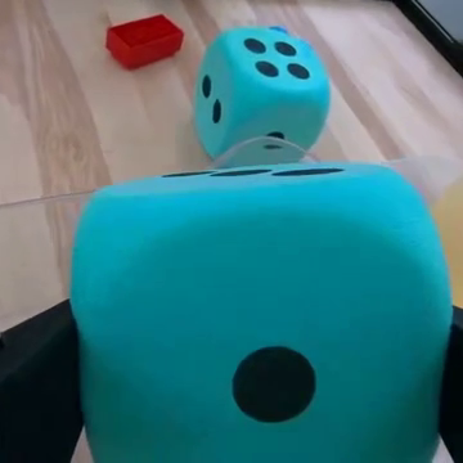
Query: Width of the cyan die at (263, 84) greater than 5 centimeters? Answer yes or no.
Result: yes
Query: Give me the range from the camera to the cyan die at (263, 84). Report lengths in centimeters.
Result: 27.8 centimeters
